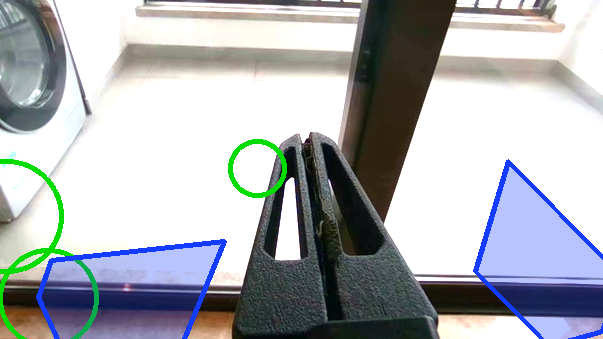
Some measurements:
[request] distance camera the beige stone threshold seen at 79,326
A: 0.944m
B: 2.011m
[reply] A
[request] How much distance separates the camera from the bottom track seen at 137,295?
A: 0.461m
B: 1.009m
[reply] B
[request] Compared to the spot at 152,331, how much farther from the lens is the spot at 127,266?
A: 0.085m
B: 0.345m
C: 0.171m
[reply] C
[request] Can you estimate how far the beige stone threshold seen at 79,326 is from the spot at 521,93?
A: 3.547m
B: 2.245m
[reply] B
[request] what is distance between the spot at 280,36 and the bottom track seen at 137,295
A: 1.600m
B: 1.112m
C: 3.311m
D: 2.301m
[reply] A
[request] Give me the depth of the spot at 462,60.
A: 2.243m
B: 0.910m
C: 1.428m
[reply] A
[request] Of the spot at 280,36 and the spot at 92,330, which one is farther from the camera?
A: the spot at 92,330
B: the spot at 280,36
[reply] B
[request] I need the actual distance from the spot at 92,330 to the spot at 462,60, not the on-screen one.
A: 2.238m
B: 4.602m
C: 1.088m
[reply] A
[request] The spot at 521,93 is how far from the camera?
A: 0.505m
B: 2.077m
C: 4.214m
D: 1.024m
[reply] B
